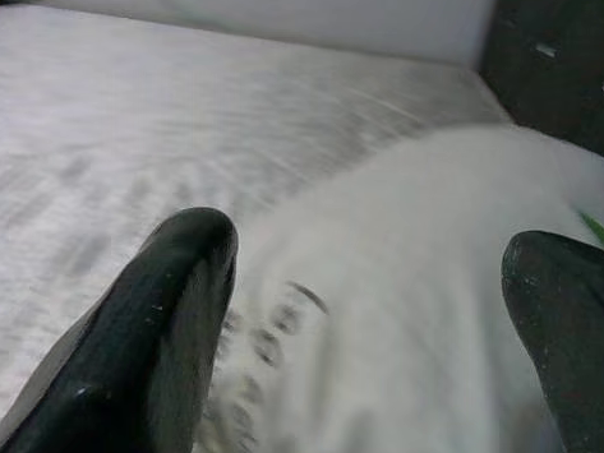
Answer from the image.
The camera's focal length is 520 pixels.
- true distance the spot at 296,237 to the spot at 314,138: 52 cm
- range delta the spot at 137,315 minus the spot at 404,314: -25 cm
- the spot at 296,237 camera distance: 38 cm
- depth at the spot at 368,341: 31 cm
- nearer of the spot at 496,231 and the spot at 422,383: the spot at 422,383
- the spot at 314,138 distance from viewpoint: 88 cm
